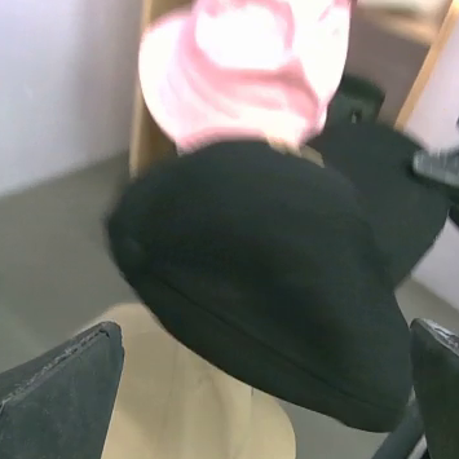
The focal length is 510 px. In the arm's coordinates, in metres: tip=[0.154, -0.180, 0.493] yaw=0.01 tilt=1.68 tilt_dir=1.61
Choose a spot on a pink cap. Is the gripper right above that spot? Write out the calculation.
Pink cap: at (246, 62)
Spot straight below the gripper: below the image
Offset right in the image ≈ -0.006 m
Offset up in the image ≈ 0.347 m
Image right, in the arm's axes = (cos(yaw), sin(yaw)) = (cos(0.01), sin(0.01)) = (1.000, 0.010)
Image up, in the arm's axes = (-sin(yaw), cos(yaw)) = (-0.010, 1.000)
Move = offset right × image right + offset up × image up = -0.006 × (1.000, 0.010) + 0.347 × (-0.010, 1.000) = (-0.009, 0.347) m
Goal = tip + move = (0.154, -0.180) + (-0.009, 0.347) = (0.145, 0.167) m
Length of the move = √((-0.009)² + 0.347²) = 0.347 m
Lined up (within 0.02 m)? 0.347 ≥ 0.02, so no
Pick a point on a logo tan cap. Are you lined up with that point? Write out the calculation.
Logo tan cap: at (197, 440)
Spot straight below the gripper: below the image
Offset right in the image ≈ 0.005 m
Offset up in the image ≈ 0.093 m
Image right, in the arm's axes = (cos(yaw), sin(yaw)) = (cos(0.01), sin(0.01)) = (1.000, 0.010)
Image up, in the arm's axes = (-sin(yaw), cos(yaw)) = (-0.010, 1.000)
Move = offset right × image right + offset up × image up = 0.005 × (1.000, 0.010) + 0.093 × (-0.010, 1.000) = (0.004, 0.093) m
Goal = tip + move = (0.154, -0.180) + (0.004, 0.093) = (0.158, -0.087) m
Length of the move = √(0.004² + 0.093²) = 0.093 m
Lined up (within 0.02 m)? 0.093 ≥ 0.02, so no
